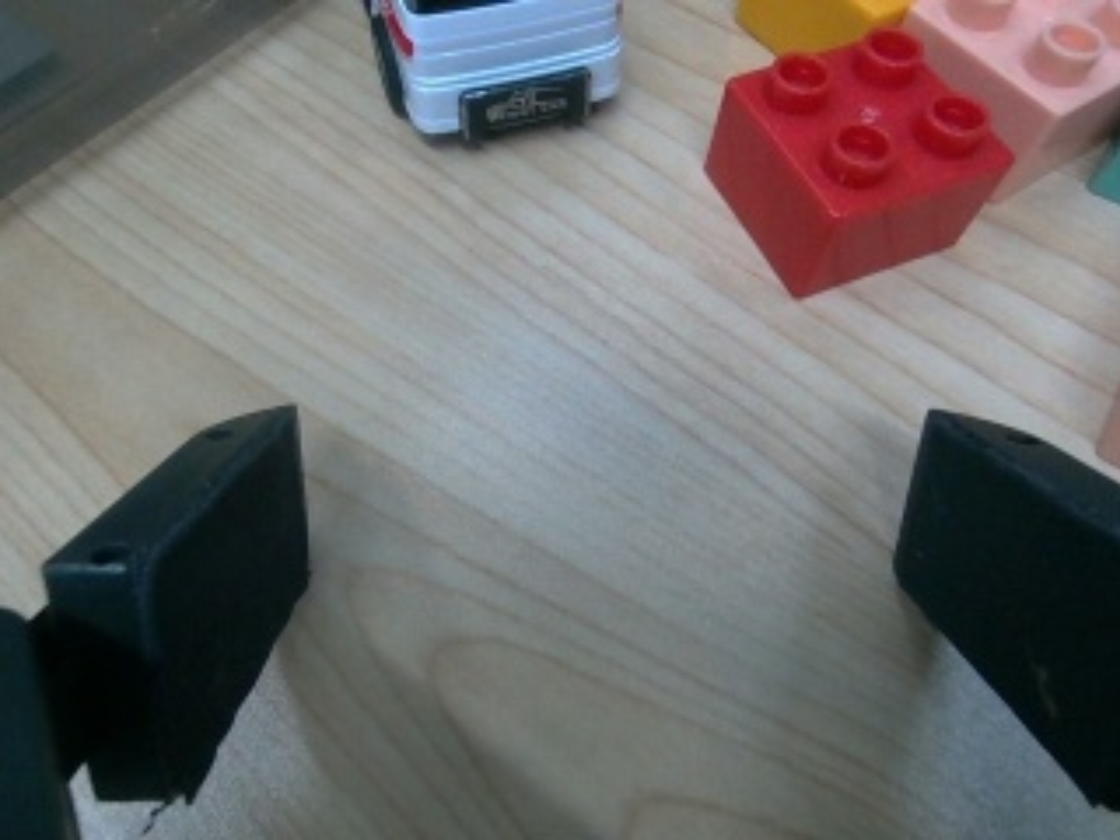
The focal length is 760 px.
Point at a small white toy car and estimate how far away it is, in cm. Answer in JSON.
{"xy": [495, 64], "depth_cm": 12.7}
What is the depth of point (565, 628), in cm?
9.8
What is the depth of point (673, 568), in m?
0.101
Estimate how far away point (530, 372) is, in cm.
11.6
